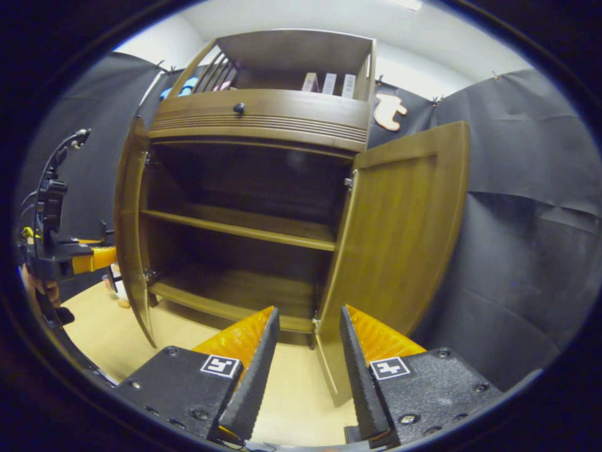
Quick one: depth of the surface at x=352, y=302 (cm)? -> 30.8
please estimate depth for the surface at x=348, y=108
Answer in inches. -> 14.4
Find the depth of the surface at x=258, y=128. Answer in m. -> 0.374
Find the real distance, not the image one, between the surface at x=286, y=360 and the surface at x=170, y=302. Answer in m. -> 0.470
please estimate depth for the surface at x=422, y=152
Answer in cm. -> 17.2
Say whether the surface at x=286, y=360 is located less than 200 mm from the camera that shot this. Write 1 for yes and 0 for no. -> 0
